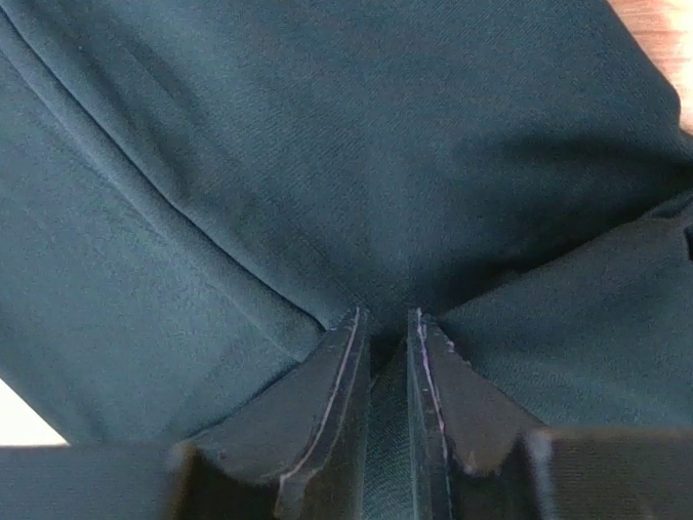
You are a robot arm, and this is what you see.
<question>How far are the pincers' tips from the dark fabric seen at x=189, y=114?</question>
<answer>6.8cm</answer>
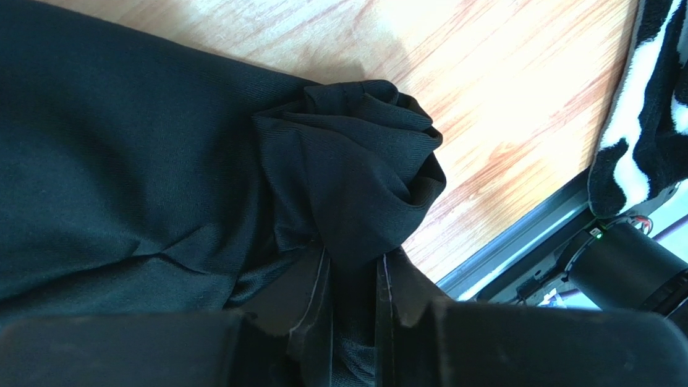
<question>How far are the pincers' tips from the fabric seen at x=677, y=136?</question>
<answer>26.1cm</answer>
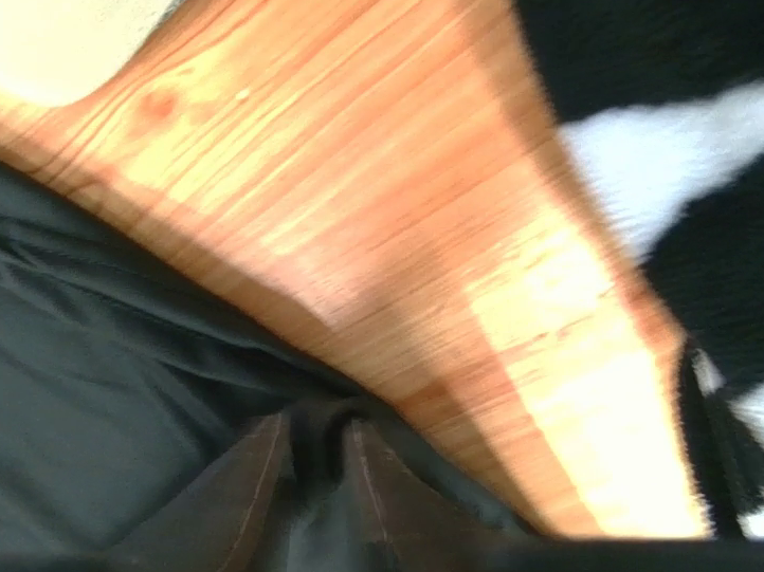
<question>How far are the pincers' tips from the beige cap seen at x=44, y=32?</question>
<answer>12.4cm</answer>
